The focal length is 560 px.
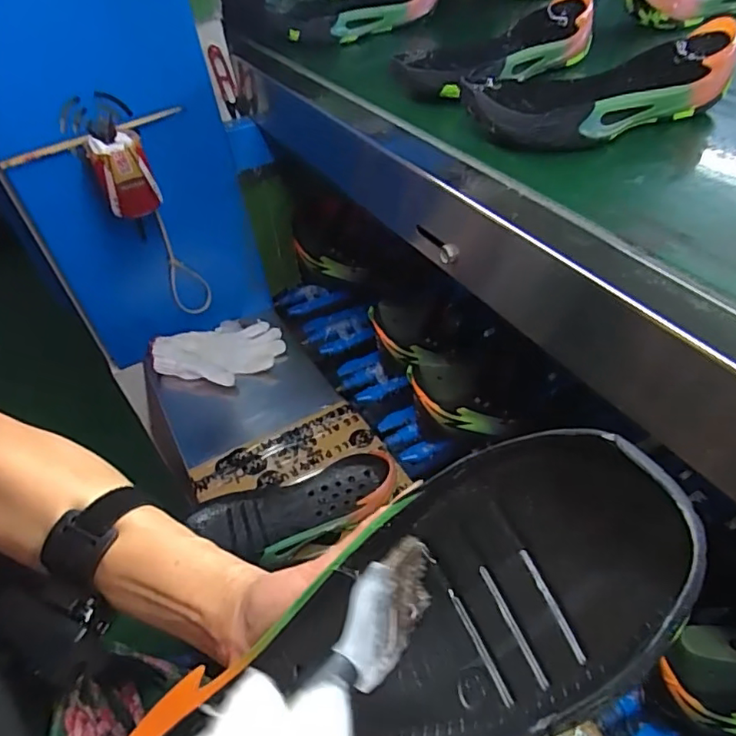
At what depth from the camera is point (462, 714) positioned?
0.614 ft

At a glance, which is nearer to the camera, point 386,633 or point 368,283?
point 386,633

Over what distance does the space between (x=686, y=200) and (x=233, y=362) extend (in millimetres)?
659

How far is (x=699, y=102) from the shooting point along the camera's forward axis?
1.643 ft

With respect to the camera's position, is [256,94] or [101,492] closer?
[101,492]

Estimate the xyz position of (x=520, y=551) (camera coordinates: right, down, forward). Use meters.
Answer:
(0.057, 0.069, 0.203)

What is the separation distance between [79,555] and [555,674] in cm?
25.9

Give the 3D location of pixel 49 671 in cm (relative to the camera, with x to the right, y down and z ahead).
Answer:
(-16.8, 16.1, 28.9)

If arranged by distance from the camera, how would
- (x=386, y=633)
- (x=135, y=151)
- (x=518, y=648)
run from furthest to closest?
(x=135, y=151)
(x=386, y=633)
(x=518, y=648)

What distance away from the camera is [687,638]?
0.440m

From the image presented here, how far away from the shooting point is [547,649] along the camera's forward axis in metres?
0.181

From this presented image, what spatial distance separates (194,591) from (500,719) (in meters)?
0.173

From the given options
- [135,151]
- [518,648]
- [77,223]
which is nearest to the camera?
[518,648]

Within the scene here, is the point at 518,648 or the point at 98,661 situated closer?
the point at 518,648

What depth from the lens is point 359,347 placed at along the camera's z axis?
966 mm

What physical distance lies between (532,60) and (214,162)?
0.478m

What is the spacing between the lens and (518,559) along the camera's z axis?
203 millimetres

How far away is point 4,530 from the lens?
32.8 centimetres

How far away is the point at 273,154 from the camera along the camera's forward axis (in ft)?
2.841

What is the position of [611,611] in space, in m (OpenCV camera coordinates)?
(0.077, 0.077, 0.168)

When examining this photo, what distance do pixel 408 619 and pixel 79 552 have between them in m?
0.198

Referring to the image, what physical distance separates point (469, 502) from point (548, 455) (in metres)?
0.043

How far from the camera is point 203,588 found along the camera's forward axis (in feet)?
0.933
